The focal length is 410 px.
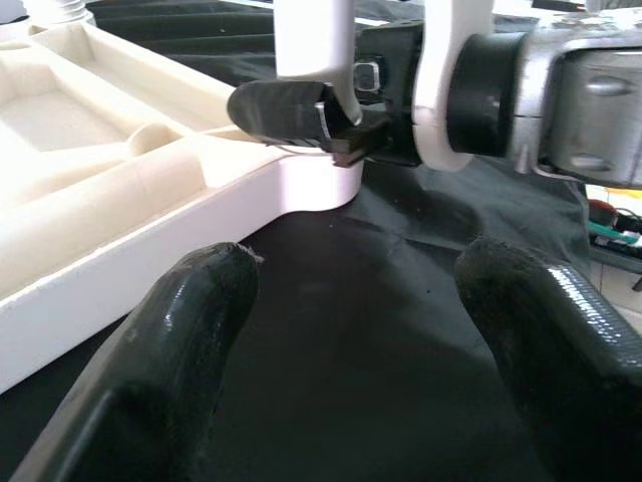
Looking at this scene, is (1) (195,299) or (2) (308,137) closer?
(1) (195,299)

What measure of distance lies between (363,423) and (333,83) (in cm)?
12.4

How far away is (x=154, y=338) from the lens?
0.200 feet

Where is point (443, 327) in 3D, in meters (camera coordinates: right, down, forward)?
(0.050, 0.037, 0.171)

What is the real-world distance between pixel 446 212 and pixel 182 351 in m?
0.191

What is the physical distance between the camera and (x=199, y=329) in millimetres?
67

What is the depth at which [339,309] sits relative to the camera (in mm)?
180

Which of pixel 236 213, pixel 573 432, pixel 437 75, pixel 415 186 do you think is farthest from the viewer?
pixel 415 186

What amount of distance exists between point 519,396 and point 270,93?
12.6cm

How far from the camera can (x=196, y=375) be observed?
0.064 meters

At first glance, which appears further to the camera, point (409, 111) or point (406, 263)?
point (406, 263)

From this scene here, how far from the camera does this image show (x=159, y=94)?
11.85 inches

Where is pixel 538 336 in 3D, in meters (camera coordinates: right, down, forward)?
(0.036, 0.016, 0.068)

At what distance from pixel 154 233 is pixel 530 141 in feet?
0.457

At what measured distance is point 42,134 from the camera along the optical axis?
26.6 cm

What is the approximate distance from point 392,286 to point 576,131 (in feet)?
0.317

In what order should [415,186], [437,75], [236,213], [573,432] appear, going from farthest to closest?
[415,186] → [236,213] → [437,75] → [573,432]

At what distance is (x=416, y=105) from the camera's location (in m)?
0.144

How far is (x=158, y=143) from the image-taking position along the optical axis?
0.208 m

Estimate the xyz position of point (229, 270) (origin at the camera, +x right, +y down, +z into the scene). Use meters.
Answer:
(-0.020, 0.006, 0.084)

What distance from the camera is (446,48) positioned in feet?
0.442

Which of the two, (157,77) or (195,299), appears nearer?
(195,299)

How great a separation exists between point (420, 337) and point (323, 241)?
0.072m
